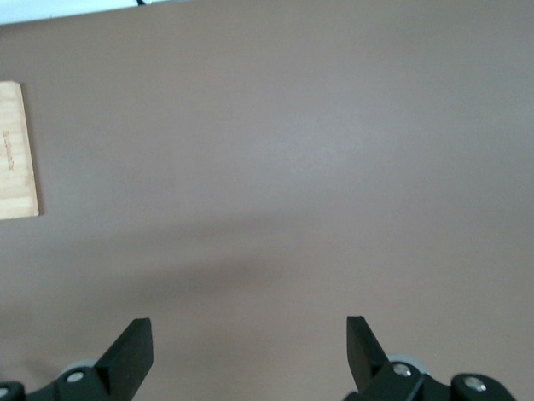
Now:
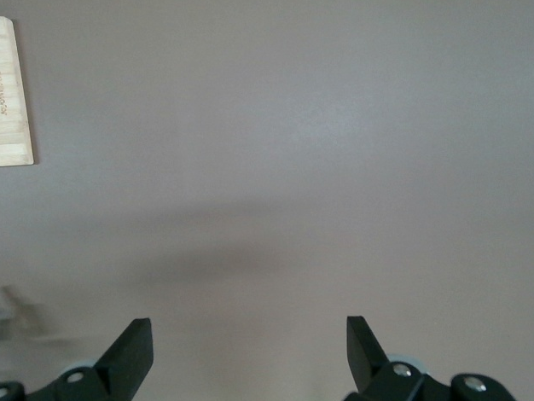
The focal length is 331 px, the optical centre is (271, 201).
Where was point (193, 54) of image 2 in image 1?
[188, 106]
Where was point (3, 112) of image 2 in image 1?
[11, 168]
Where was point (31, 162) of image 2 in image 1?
[36, 214]
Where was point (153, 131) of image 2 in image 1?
[153, 179]
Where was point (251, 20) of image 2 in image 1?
[242, 73]
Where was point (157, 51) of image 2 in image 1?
[155, 105]
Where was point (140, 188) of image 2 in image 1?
[141, 234]
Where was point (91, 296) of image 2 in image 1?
[96, 341]
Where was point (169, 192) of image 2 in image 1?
[169, 236]
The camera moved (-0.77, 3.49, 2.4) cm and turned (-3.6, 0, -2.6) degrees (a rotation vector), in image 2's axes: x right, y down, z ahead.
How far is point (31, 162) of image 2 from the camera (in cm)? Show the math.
Match in image 1: (36, 214)
Lens distortion: small
With the camera's turn undone = (36, 214) rotated by (3.6, 0, 2.6) degrees = (36, 183)
Shift in y = 183 - 162 = 21 px
Pixels from centre = 183 - 201 = -18 px
Depth = (focal length * move down - pixels from centre * move ahead) / shift = (331 * 3.49 - (-18) * 2.4) / 21 = (1155.19 - (-43.2)) / 21 = 1198.39 / 21 = 57.1 cm
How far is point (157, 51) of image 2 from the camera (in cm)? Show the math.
Match in image 1: (155, 105)
Lens distortion: small
With the camera's turn undone = (155, 105) rotated by (3.6, 0, 2.6) degrees = (158, 77)
Shift in y = 77 - 51 = 26 px
Pixels from centre = 77 - 201 = -124 px
Depth = (focal length * move down - pixels from centre * move ahead) / shift = (331 * 3.49 - (-124) * 2.4) / 26 = (1155.19 - (-297.6)) / 26 = 1452.79 / 26 = 55.9 cm
